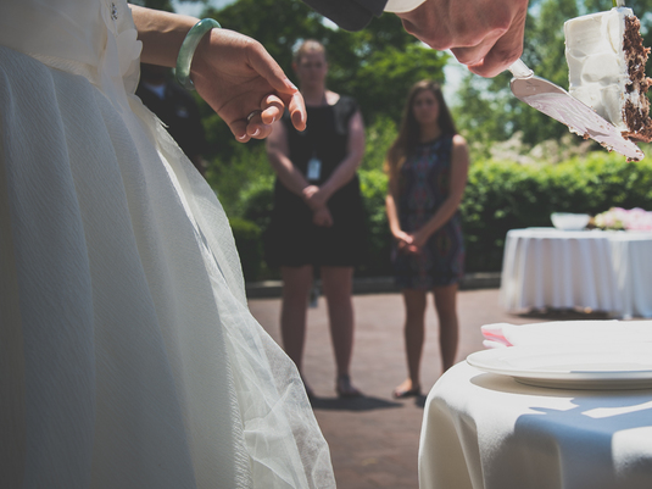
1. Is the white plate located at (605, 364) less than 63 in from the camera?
Yes.
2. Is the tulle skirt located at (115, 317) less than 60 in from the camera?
Yes.
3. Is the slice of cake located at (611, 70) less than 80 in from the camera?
Yes.
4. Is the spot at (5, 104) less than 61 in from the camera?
Yes.
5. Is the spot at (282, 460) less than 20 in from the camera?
No.
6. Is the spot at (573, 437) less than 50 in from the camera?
Yes.
